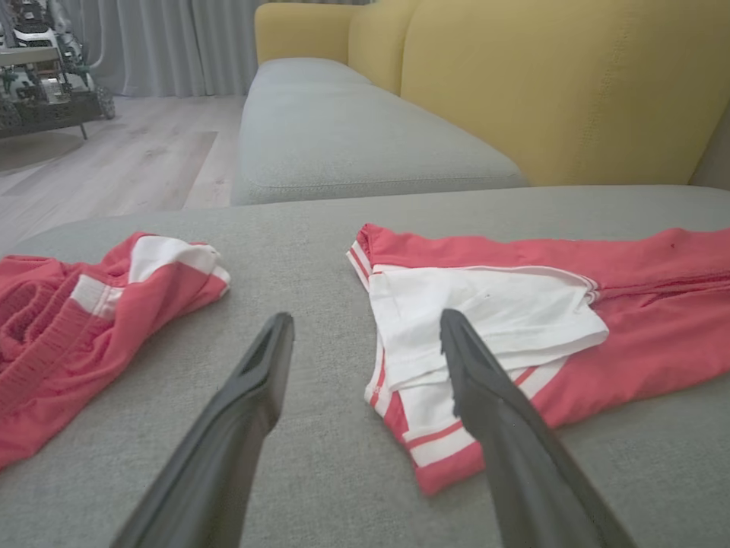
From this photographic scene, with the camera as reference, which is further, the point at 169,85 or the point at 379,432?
the point at 169,85

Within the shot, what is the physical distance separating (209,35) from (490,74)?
10.376 ft

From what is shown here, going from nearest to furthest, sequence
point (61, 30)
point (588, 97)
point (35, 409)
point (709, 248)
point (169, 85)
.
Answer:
point (35, 409)
point (709, 248)
point (588, 97)
point (61, 30)
point (169, 85)

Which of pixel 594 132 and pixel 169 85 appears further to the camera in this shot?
pixel 169 85

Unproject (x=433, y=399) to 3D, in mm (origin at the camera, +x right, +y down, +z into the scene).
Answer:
(36, 67, 196)

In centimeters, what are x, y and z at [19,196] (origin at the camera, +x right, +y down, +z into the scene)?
(-131.8, -29.6, 137.9)

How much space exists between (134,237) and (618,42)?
728 mm

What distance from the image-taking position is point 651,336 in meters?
0.240

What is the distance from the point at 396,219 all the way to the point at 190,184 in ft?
4.477

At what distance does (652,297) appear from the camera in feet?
0.884

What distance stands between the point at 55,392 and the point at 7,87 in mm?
3043

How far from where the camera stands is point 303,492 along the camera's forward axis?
0.561ft

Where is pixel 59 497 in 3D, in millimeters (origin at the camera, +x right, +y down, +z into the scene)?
(-144, 105, 163)

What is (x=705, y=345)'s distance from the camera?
0.240 metres

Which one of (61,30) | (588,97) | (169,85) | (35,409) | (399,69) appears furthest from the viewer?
(169,85)

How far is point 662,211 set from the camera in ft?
1.455

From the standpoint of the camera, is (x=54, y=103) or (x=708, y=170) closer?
(x=708, y=170)

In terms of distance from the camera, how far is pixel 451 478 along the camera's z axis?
0.169 meters

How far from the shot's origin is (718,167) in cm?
69.4

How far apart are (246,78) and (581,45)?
11.058 feet

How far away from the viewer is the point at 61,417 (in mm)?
189

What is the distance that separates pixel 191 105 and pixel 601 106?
121.00 inches

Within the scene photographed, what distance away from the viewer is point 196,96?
3311 millimetres
